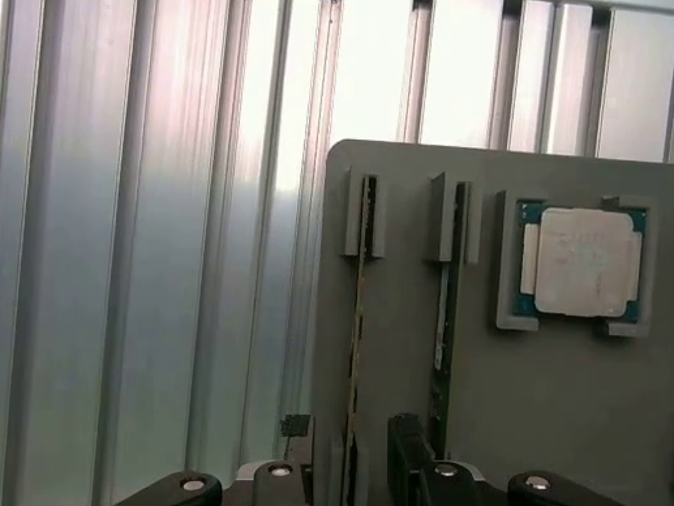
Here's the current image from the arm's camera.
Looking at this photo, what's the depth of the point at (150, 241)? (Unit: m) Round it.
0.22
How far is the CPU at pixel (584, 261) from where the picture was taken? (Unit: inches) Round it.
8
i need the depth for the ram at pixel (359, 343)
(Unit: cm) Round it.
21
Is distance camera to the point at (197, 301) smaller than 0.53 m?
yes
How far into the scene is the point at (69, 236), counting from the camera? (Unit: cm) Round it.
22
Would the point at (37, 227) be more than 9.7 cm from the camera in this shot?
yes
